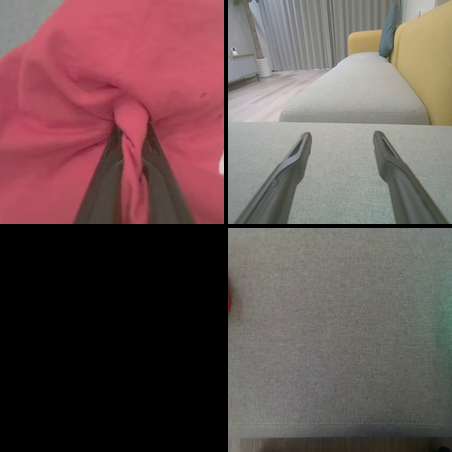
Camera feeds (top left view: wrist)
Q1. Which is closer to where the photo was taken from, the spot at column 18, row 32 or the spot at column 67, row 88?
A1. For the spot at column 18, row 32 versus the spot at column 67, row 88, closer to the camera is the spot at column 67, row 88.

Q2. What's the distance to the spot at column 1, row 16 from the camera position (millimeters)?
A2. Looking through the camera, the spot at column 1, row 16 is about 150 millimeters away.

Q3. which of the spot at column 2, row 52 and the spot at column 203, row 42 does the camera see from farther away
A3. Of the pair the spot at column 2, row 52 and the spot at column 203, row 42, the one farther out is the spot at column 2, row 52.

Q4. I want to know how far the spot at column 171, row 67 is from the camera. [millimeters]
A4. The distance from the camera to the spot at column 171, row 67 is 89 millimeters.

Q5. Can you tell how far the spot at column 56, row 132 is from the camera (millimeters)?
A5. From the lens, the spot at column 56, row 132 is about 103 millimeters away.

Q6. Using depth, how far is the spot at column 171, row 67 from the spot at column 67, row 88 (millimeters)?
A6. The segment joining the spot at column 171, row 67 and the spot at column 67, row 88 has a length of 50 millimeters.

